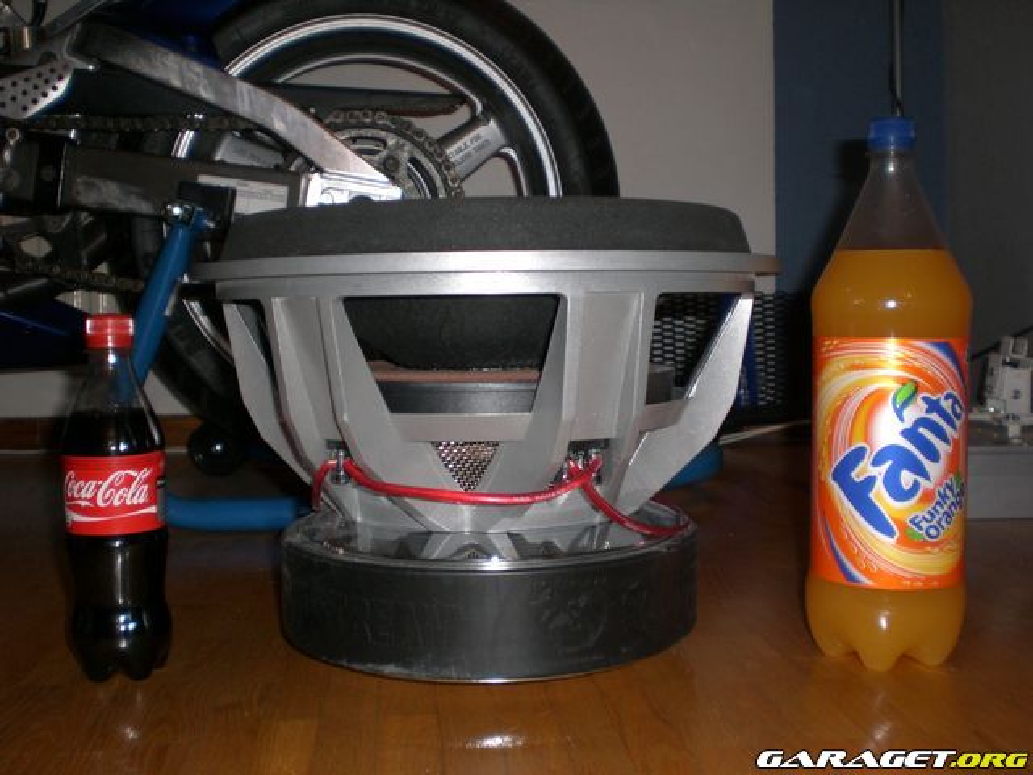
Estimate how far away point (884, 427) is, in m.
0.703
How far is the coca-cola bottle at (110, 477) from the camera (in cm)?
74.0
